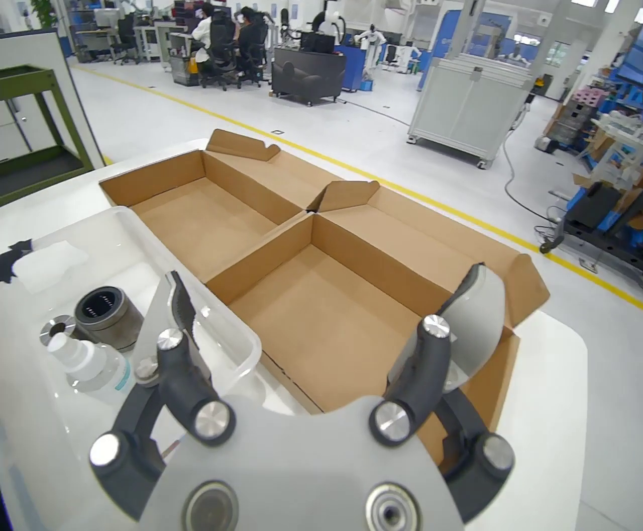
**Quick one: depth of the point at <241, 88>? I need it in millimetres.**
The camera is 3818 mm from the point at <241, 88>.

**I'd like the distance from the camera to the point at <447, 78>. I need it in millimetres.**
Depth: 2299 mm.

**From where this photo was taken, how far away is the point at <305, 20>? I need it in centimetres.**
I'd say 324.9 cm.

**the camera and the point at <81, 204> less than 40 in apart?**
Yes.

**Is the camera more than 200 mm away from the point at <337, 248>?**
Yes.

